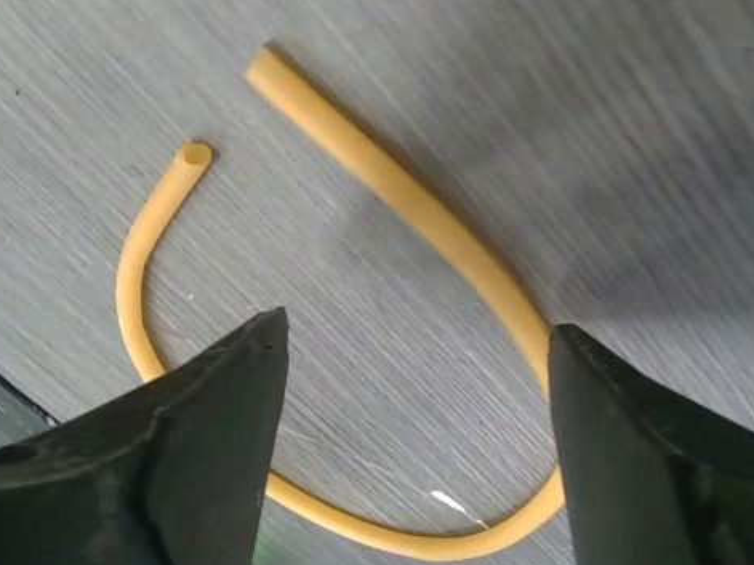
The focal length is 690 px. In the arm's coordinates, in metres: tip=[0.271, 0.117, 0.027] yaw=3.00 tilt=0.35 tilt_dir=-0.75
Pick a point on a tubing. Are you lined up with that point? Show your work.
Tubing: at (272, 76)
Spot straight below the gripper: (438, 280)
Error right in the image ≈ -0.035 m
Error up in the image ≈ 0.048 m
Image right, in the arm's axes = (cos(yaw), sin(yaw)) = (cos(3.00), sin(3.00)) = (-0.990, 0.141)
Image up, in the arm's axes = (-sin(yaw), cos(yaw)) = (-0.141, -0.990)
Move = error right * image right + error up * image up = -0.035 * (-0.990, 0.141) + 0.048 * (-0.141, -0.990) = (0.028, -0.052) m
Target = tip + move = (0.271, 0.117) + (0.028, -0.052) = (0.299, 0.065) m
Length of the move = sqrt(0.028^2 + (-0.052)^2) = 0.059 m
Lined up (within 0.02 m)? 0.059 >= 0.02, so no
